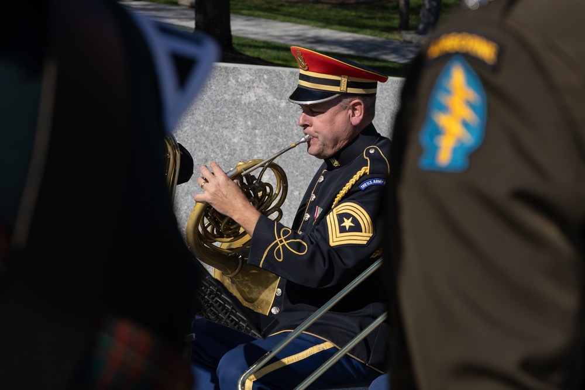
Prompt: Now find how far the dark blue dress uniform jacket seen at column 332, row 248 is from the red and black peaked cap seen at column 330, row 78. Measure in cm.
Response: 59.7 cm

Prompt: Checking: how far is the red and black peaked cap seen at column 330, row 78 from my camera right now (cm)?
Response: 322.5 cm

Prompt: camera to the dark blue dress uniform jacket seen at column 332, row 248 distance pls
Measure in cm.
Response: 286.8 cm

